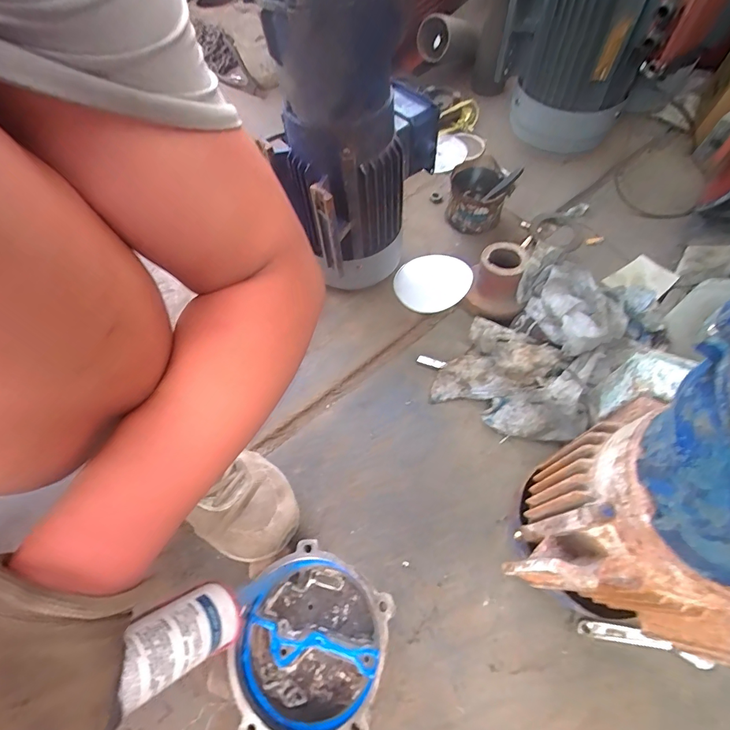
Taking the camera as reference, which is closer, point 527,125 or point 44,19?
point 44,19

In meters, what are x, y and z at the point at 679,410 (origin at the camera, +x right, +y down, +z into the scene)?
(0.184, 0.027, 0.239)

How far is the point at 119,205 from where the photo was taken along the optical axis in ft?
0.67

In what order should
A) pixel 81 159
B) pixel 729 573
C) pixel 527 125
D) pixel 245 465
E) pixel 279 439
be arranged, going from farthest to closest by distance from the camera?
pixel 527 125 → pixel 279 439 → pixel 245 465 → pixel 729 573 → pixel 81 159

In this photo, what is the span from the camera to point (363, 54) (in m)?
0.44

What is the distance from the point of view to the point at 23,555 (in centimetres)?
20.8

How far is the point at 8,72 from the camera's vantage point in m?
0.14

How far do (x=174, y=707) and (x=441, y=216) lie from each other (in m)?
0.83

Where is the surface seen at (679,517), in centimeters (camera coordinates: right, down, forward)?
(18.8, 9.1, 24.4)

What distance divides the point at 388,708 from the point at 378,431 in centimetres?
31.9

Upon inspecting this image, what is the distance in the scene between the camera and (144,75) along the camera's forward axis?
17.4cm

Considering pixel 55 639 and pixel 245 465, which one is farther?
pixel 245 465

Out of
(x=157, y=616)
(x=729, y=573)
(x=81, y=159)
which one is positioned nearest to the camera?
(x=81, y=159)

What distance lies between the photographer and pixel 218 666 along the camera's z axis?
17.08 inches

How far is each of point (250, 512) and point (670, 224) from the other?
0.83 m

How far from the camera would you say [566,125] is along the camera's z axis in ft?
2.35

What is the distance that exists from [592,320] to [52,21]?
56.5cm

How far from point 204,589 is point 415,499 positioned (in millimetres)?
303

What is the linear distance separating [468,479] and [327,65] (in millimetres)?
524

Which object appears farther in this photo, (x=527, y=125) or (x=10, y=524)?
(x=527, y=125)

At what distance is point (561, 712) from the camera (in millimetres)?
443

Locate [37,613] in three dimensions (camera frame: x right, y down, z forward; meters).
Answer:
(-0.160, 0.122, 0.200)

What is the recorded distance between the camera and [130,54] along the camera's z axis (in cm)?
16.5
